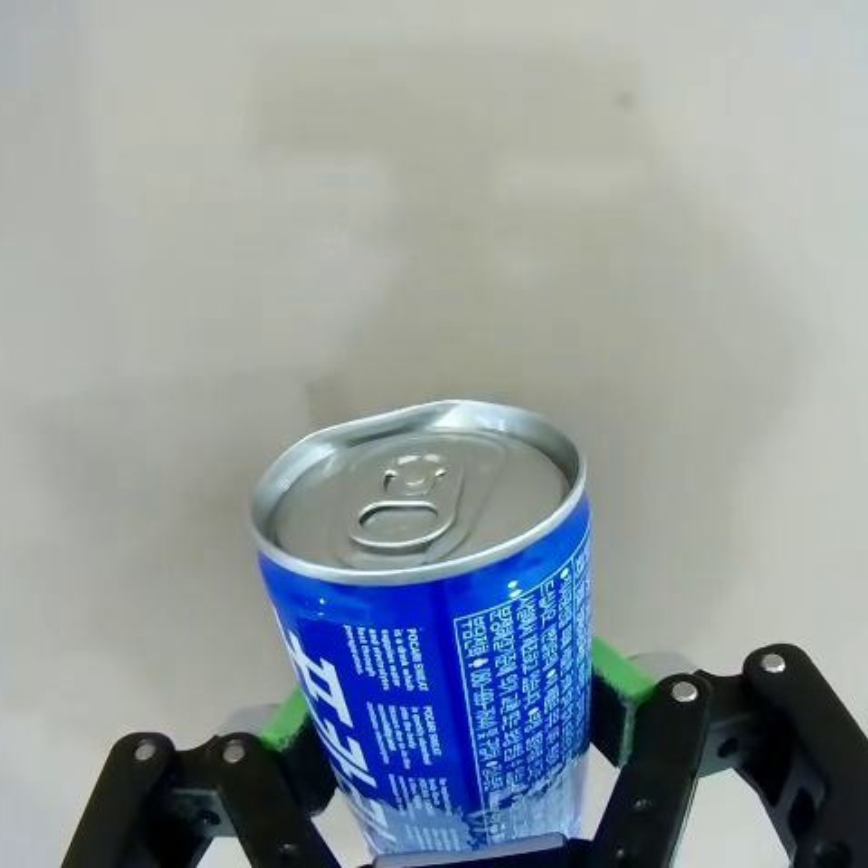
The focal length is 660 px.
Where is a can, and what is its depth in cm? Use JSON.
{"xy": [425, 532], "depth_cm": 9.1}
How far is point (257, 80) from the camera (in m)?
0.112
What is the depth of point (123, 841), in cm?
7.9
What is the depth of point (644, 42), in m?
0.110
